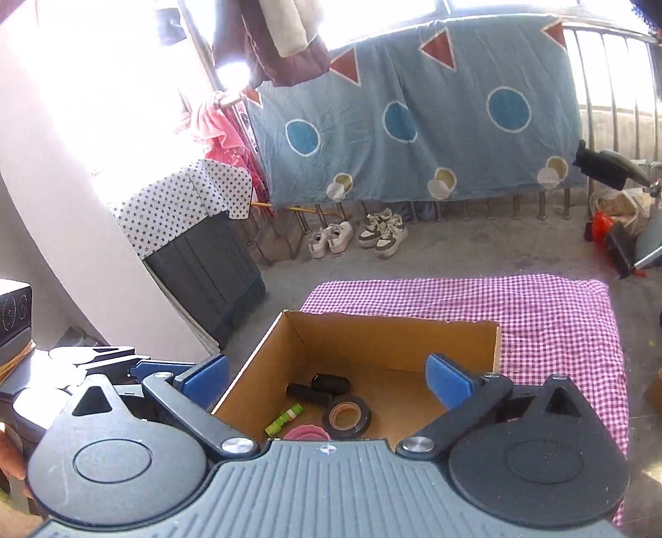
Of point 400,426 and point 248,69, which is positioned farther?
point 248,69

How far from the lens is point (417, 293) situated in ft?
1.75

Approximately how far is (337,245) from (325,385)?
1.23m

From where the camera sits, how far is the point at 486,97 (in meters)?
1.00

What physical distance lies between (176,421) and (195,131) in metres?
1.96

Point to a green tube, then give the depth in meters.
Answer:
(284, 419), 0.406 meters

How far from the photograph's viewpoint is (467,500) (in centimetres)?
4.1

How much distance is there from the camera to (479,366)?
1.066ft

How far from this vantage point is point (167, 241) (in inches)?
40.70

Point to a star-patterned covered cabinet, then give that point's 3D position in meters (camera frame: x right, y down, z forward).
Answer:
[195,235], at (-0.530, -0.186, 1.140)

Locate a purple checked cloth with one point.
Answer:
(550, 315)

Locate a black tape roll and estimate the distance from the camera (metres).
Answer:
(347, 416), 0.390 metres

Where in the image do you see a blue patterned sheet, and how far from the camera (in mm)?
[414, 116], 1198 mm

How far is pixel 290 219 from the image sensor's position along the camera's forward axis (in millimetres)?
1914

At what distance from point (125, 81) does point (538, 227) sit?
2431 mm

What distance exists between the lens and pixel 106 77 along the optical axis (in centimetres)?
115.4

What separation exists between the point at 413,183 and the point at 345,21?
90.5 centimetres

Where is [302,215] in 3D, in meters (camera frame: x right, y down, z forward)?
(-0.164, -0.415, 1.880)

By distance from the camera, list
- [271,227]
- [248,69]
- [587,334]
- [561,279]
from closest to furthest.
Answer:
[587,334] < [561,279] < [248,69] < [271,227]

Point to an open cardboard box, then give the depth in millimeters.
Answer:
[396,331], 360 millimeters

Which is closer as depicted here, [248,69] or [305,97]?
[248,69]

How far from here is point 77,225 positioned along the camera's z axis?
2.256 ft

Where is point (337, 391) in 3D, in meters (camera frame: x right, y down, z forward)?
(0.012, 0.154, 0.421)
